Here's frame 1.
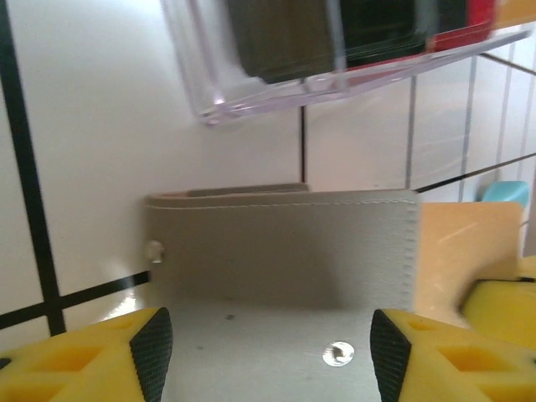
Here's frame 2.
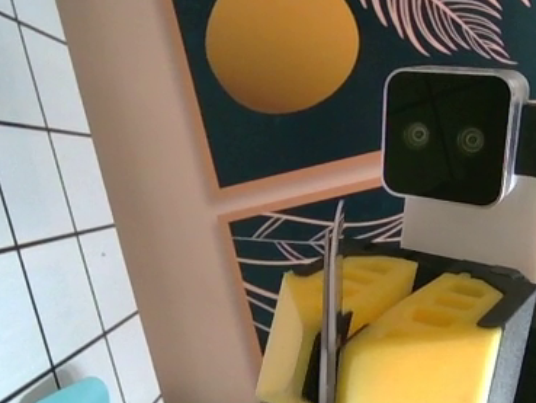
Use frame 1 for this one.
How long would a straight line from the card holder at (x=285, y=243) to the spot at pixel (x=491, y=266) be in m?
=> roughly 0.064 metres
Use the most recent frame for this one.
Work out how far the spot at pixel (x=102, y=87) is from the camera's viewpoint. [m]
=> Somewhere near 0.719 metres.
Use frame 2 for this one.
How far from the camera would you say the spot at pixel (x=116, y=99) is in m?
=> 0.719 metres from the camera.
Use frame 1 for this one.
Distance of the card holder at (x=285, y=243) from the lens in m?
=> 0.097 metres or so.
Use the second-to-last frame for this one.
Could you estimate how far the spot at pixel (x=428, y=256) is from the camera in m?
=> I'd estimate 0.103 metres.
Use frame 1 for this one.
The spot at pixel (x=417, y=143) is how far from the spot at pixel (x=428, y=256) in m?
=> About 0.135 metres.
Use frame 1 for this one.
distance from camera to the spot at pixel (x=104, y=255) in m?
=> Roughly 0.096 metres from the viewpoint.
